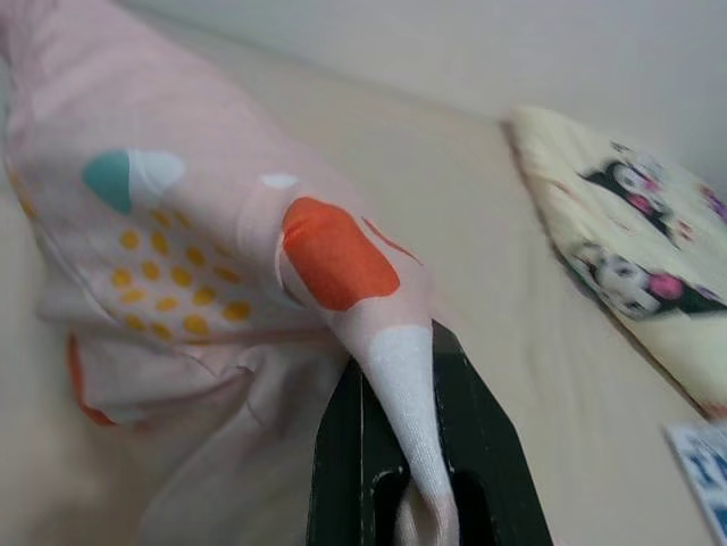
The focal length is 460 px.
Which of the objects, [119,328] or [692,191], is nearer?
[119,328]

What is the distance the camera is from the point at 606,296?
74.2cm

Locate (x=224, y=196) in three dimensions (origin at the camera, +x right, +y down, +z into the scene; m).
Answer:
(-0.034, -0.017, 0.111)

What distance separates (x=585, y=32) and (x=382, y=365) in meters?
1.059

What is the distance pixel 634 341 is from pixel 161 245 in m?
0.787

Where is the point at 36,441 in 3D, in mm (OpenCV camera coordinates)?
(-289, 154, 405)

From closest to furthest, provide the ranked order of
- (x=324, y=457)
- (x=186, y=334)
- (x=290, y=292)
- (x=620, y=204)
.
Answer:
(x=324, y=457)
(x=290, y=292)
(x=186, y=334)
(x=620, y=204)

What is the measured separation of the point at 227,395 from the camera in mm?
131

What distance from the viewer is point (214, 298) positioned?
128 millimetres

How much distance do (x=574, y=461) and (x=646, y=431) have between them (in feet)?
0.479

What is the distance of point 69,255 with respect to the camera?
15.3 cm

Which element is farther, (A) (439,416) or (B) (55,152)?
(B) (55,152)

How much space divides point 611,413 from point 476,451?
2.204 feet

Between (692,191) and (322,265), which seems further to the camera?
(692,191)

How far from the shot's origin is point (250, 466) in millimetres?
111

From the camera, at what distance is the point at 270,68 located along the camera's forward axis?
917 millimetres

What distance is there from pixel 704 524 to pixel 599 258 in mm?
383

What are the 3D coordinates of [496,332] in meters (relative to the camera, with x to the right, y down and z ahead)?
(0.188, 0.093, 0.653)

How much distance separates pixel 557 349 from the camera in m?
0.671

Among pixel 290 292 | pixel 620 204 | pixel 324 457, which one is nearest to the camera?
pixel 324 457

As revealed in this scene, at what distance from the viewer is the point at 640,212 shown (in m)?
0.903

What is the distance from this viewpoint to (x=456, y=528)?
0.061m

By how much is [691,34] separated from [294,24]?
782mm
